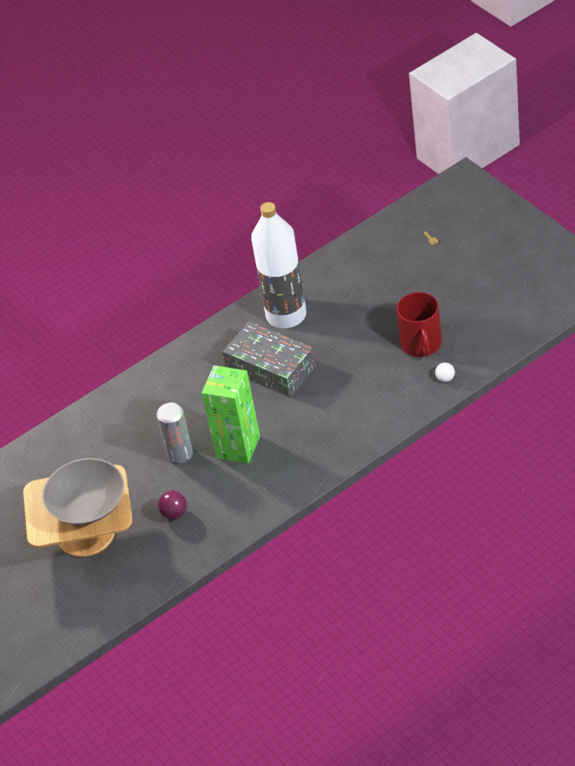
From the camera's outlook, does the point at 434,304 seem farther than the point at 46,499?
Yes

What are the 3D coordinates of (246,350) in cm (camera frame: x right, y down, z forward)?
(-8.5, -6.8, 404.2)

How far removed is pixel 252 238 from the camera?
157.74 inches

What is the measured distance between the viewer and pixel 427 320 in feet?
13.045

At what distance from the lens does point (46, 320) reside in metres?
5.425

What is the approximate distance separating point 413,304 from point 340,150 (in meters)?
1.782

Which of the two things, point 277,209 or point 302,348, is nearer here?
point 302,348

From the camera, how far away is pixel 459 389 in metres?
3.979

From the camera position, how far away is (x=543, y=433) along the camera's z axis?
4.939 meters

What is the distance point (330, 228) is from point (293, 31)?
36.32 inches

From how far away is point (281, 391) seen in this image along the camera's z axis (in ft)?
13.194

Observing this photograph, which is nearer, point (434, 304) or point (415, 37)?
point (434, 304)

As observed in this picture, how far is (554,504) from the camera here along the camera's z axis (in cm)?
478.4

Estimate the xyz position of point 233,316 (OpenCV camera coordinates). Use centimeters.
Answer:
(-11.7, -14.3, 419.6)

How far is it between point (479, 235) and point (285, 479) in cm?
77.7

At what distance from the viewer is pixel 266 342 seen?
4.049 metres

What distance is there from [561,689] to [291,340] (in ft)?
3.499
